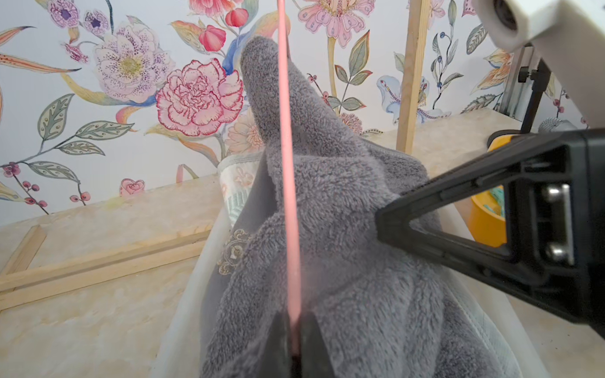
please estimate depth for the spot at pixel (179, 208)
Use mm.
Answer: 532 millimetres
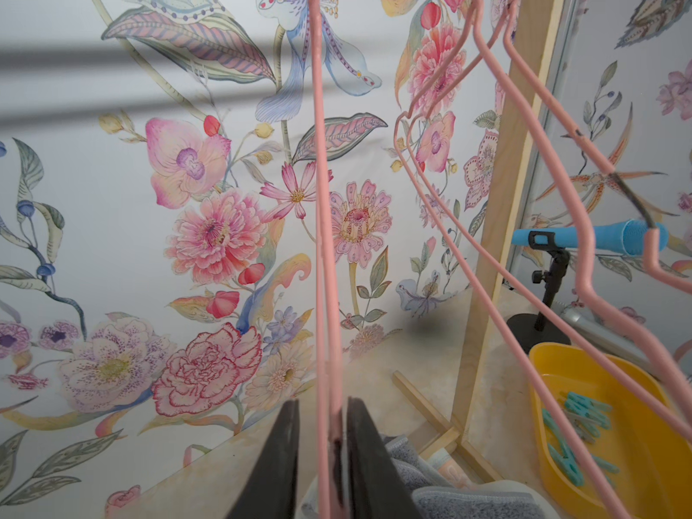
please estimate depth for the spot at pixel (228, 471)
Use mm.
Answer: 445 millimetres
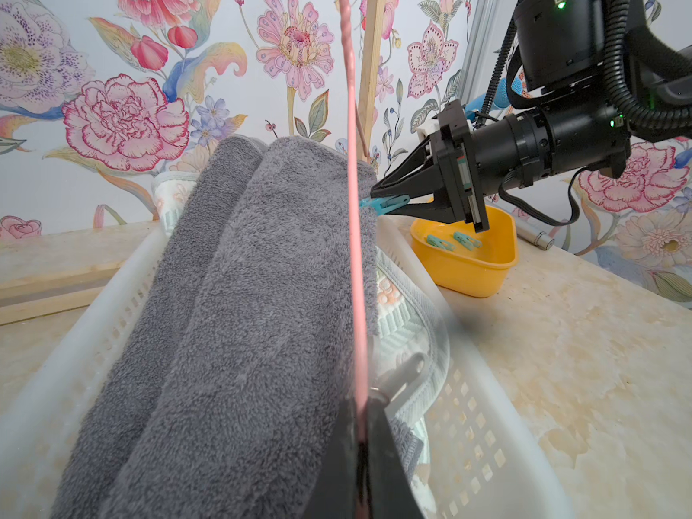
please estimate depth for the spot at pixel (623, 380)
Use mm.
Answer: 328 millimetres
